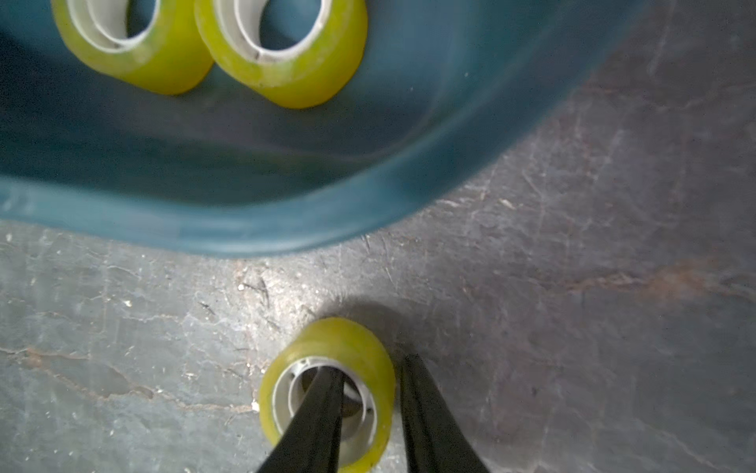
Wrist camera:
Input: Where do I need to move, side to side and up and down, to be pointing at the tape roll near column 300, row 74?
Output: To line the gripper up with the tape roll near column 300, row 74, it should move 0.9 inches left and 3.6 inches up.
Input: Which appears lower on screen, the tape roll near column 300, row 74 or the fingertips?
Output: The fingertips are lower in the picture.
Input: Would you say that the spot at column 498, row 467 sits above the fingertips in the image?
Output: No.
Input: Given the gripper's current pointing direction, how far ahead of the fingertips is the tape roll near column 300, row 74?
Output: In the gripper's forward direction, the gap from the tips to the tape roll near column 300, row 74 measures 1.1 inches.
